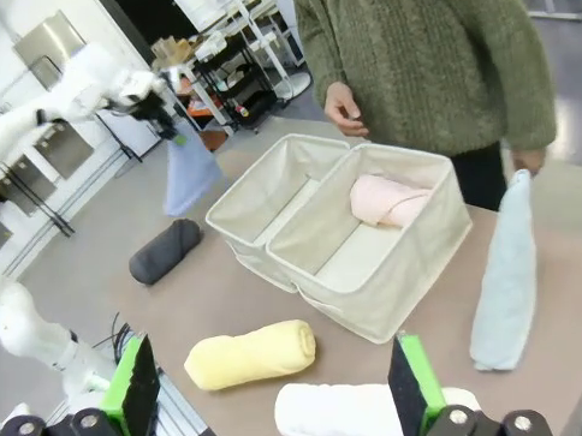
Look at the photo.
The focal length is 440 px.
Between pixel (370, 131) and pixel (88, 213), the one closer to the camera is pixel (370, 131).
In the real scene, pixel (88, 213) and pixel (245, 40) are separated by 2267 mm, point to point.
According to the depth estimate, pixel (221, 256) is 1020 mm from the camera.
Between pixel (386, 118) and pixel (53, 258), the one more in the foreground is pixel (386, 118).
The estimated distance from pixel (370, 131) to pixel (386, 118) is 75 mm.
